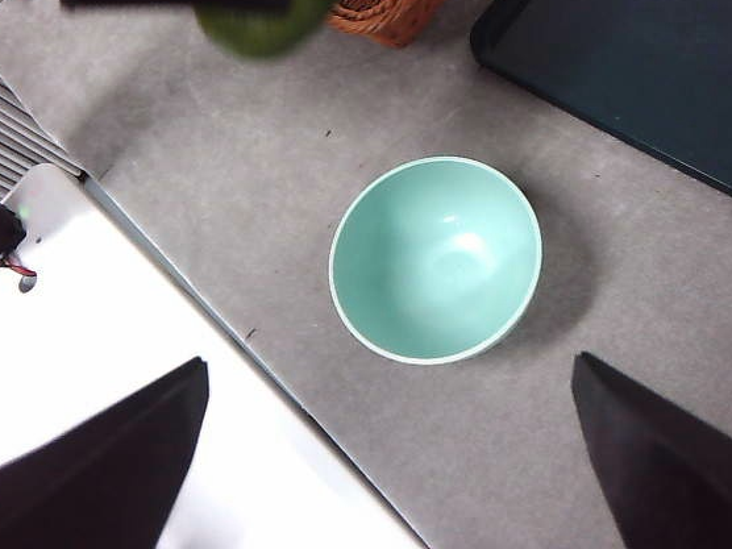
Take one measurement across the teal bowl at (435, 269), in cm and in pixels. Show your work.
True size ≈ 11.7 cm
Edges: (331, 260), (541, 260)
Apparent size = 541 − 331 = 210 px
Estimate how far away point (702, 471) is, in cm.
7.9
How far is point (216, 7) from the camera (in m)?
0.213
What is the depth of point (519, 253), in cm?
33.3
